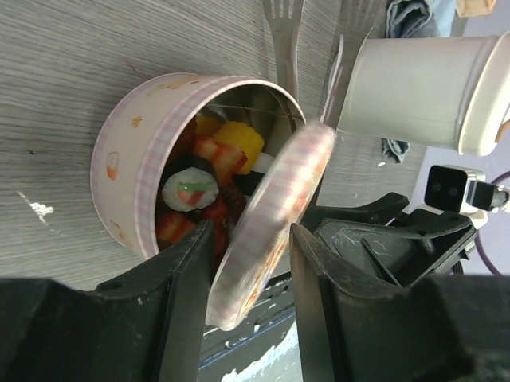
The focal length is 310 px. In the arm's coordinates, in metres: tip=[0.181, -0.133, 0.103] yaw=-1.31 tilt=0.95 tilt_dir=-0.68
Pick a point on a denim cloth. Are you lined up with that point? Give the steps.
Denim cloth: pixel (411, 19)
Going straight down, the gripper lands at: (250, 227)
Error right in the picture ≈ 0.365 m
Error up in the picture ≈ 0.131 m
Picture right, in the arm's axes = (cos(yaw), sin(yaw)) = (cos(-1.31), sin(-1.31)) = (0.258, -0.966)
Picture up, in the arm's axes = (-sin(yaw), cos(yaw)) = (0.966, 0.258)
Move = error right × picture right + error up × picture up = 0.365 × (0.258, -0.966) + 0.131 × (0.966, 0.258) = (0.221, -0.319) m
Target = tip + move = (0.181, -0.133) + (0.221, -0.319) = (0.402, -0.452) m
Distance to move = √(0.221² + (-0.319)²) = 0.388 m
Lined up (within 0.02 m)? 0.388 ≥ 0.02, so no
